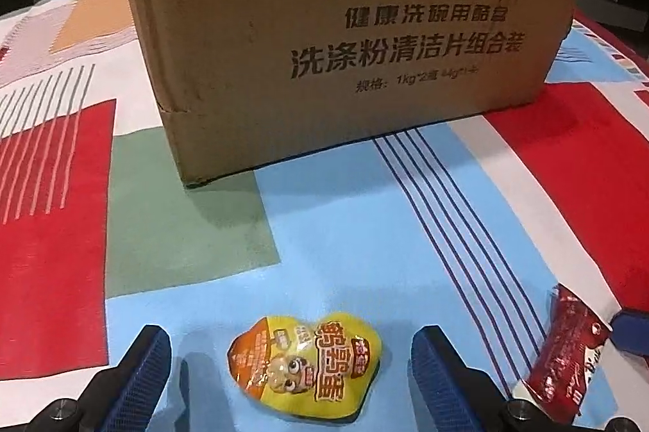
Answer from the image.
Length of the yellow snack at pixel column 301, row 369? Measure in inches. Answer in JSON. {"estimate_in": 1.8}
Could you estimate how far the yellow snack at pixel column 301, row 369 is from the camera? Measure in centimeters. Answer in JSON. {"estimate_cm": 11.2}
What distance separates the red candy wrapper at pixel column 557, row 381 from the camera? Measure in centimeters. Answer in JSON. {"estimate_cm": 10.4}
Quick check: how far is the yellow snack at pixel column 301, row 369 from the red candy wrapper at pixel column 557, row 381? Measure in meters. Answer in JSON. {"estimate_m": 0.088}
